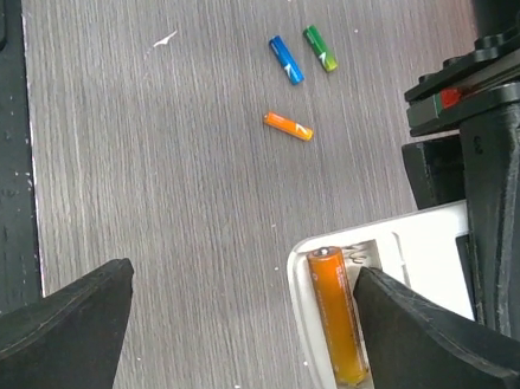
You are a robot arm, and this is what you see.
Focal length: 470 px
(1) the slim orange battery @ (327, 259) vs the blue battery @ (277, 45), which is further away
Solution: The blue battery.
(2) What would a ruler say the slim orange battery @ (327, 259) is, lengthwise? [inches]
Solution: Approximately 1.7 inches.
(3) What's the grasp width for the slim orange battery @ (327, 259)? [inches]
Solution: Approximately 0.4 inches.
